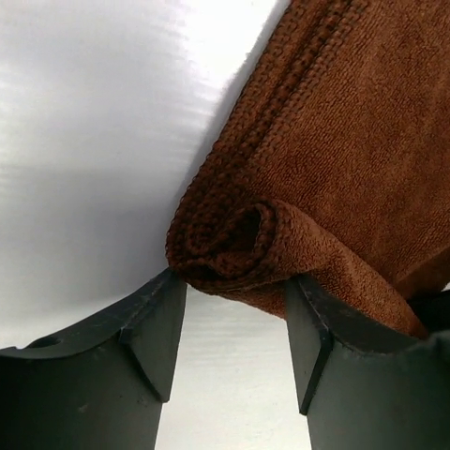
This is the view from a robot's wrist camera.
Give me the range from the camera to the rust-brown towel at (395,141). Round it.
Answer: Somewhere near 15 centimetres.
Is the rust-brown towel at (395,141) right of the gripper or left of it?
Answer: Should be right.
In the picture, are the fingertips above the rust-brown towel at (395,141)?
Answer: No.
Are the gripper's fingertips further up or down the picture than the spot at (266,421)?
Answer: The gripper's fingertips are further up in the picture.
